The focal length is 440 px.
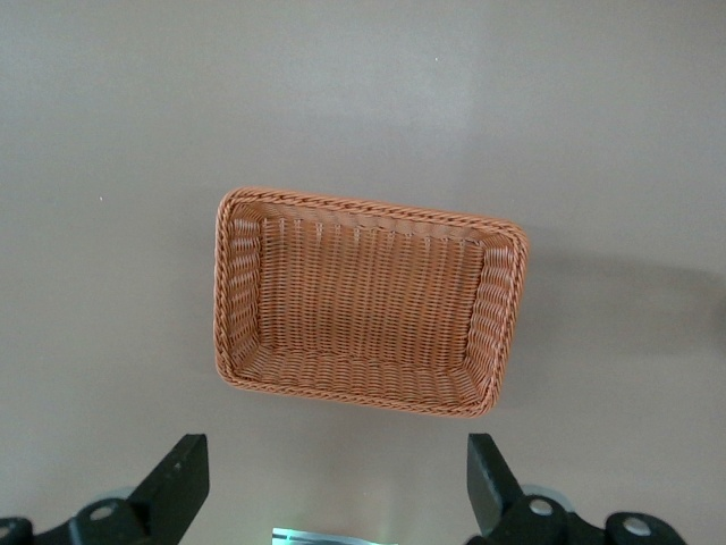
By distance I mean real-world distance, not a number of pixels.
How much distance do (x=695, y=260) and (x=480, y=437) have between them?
0.541 meters

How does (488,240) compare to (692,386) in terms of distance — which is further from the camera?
(692,386)

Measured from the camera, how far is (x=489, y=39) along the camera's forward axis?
0.480 metres

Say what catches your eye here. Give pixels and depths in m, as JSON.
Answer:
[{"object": "brown wicker basket", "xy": [363, 204], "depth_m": 0.470}]

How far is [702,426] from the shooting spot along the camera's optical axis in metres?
0.593

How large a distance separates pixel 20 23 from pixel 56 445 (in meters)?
0.559

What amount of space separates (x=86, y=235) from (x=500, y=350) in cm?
53.3

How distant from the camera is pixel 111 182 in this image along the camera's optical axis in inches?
21.16

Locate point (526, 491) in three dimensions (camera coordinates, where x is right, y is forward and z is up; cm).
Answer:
(23.1, 63.0, -30.8)

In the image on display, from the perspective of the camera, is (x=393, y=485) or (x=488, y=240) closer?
(x=488, y=240)

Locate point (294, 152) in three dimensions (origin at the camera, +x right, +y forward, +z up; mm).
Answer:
(-85, 520, 147)

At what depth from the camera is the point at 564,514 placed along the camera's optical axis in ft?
0.335

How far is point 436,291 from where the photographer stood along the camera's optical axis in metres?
0.550

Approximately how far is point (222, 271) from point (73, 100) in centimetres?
27.4

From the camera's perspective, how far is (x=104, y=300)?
0.579m

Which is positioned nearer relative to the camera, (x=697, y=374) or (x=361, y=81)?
(x=361, y=81)

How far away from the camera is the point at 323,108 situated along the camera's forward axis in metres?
0.505

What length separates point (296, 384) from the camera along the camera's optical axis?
537mm
